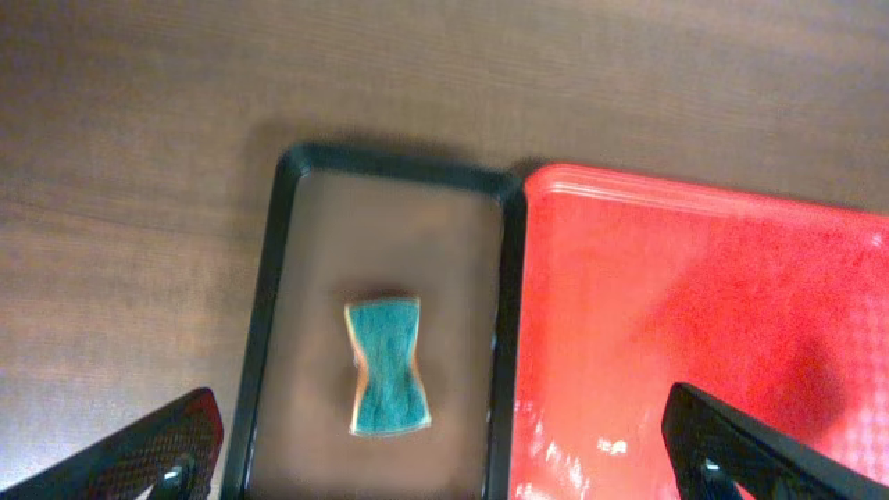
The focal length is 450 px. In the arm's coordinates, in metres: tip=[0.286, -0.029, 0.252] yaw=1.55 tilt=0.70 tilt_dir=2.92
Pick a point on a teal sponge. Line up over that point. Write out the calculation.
Teal sponge: at (386, 368)
Going straight down, the gripper lands at: (388, 370)
Offset right in the image ≈ -0.002 m
Offset up in the image ≈ 0.001 m
Image right, in the arm's axes = (cos(yaw), sin(yaw)) = (cos(1.55), sin(1.55)) = (0.021, 1.000)
Image up, in the arm's axes = (-sin(yaw), cos(yaw)) = (-1.000, 0.021)
Move = offset right · image right + offset up · image up = -0.002 · (0.021, 1.000) + 0.001 · (-1.000, 0.021) = (-0.001, -0.002) m
New position = tip + move = (0.286, -0.029) + (-0.001, -0.002) = (0.285, -0.031) m
Length of the move = √((-0.001)² + (-0.002)²) = 0.002 m
Already lined up (within 0.02 m)? 0.002 < 0.02, so yes
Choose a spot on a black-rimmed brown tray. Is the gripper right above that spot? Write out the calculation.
Black-rimmed brown tray: at (278, 278)
Going straight down, the gripper lands at: (388, 370)
Offset right in the image ≈ -0.085 m
Offset up in the image ≈ 0.066 m
Image right, in the arm's axes = (cos(yaw), sin(yaw)) = (cos(1.55), sin(1.55)) = (0.021, 1.000)
Image up, in the arm's axes = (-sin(yaw), cos(yaw)) = (-1.000, 0.021)
Move = offset right · image right + offset up · image up = -0.085 · (0.021, 1.000) + 0.066 · (-1.000, 0.021) = (-0.068, -0.084) m
New position = tip + move = (0.286, -0.029) + (-0.068, -0.084) = (0.218, -0.113) m
Length of the move = √((-0.068)² + (-0.084)²) = 0.108 m
Lined up (within 0.02 m)? 0.108 ≥ 0.02, so no
